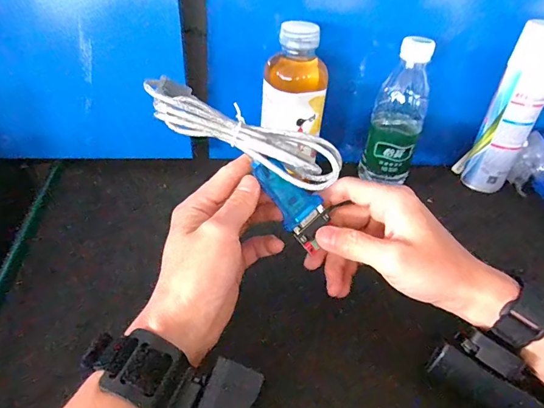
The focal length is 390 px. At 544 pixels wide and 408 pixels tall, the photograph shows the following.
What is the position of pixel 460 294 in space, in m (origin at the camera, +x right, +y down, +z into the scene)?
(0.127, 0.061, 0.261)

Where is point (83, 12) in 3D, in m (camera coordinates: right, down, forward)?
(-0.190, -0.192, 0.390)

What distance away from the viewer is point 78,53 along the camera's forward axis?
408mm

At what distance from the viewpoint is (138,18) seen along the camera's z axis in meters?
0.398

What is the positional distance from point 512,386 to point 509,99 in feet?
1.057

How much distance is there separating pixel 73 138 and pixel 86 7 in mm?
140

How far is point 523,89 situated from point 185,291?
0.421 meters

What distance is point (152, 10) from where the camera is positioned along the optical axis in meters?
0.392

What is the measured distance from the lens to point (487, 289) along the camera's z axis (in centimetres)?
26.3

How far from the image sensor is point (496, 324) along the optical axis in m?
0.263

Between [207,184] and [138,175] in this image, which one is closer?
[207,184]

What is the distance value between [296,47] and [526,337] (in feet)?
1.036

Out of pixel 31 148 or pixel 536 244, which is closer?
pixel 31 148

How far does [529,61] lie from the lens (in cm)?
41.5

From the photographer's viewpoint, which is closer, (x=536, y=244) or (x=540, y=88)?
(x=540, y=88)

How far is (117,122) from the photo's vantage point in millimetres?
448

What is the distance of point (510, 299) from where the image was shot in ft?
0.852

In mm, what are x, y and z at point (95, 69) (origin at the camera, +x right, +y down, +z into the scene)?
(-190, -145, 420)

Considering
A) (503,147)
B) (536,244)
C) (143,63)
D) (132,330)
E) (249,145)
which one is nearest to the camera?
(132,330)

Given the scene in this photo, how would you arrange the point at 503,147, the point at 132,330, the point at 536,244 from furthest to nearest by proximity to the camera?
the point at 536,244, the point at 503,147, the point at 132,330

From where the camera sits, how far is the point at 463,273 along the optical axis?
26.6 centimetres

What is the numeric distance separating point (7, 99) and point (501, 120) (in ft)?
1.790

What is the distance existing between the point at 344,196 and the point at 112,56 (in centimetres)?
29.4
